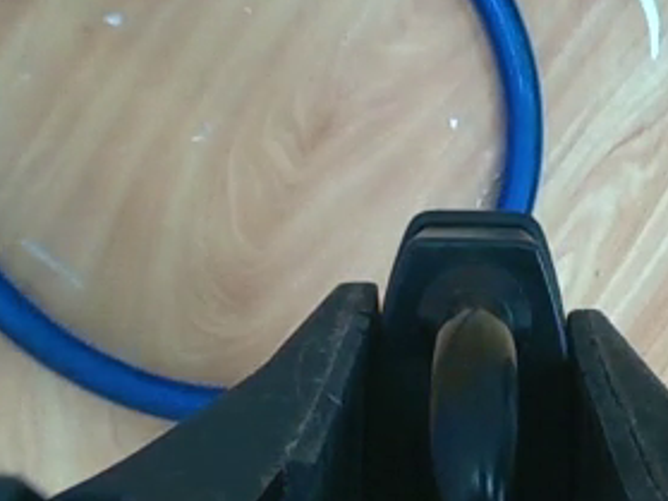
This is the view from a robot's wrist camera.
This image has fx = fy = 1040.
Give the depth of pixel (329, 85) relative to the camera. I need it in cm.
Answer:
30.9
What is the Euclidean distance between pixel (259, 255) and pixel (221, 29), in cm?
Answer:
6.7
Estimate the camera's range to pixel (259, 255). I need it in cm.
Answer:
31.6
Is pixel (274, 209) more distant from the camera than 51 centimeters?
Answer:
No
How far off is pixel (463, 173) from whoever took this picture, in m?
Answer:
0.320
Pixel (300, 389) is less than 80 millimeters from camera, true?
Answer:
No
